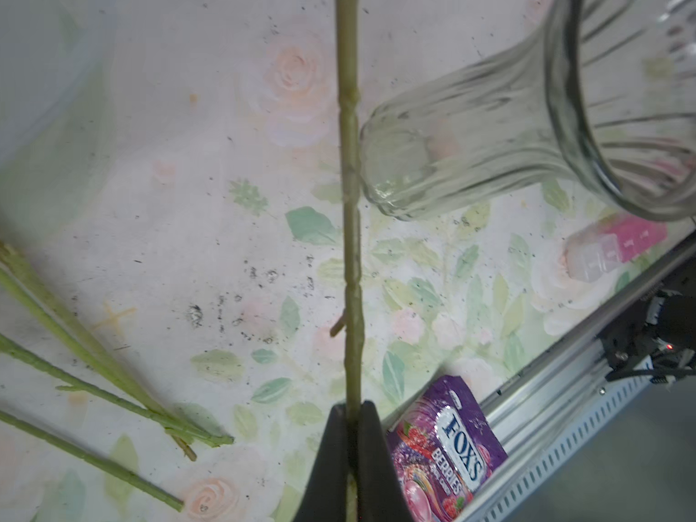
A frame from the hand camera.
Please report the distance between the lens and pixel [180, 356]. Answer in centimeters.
Its depth is about 26.9 cm.
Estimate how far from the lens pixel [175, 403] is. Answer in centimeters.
27.2 cm.
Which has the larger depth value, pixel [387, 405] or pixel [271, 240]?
Looks like pixel [387, 405].
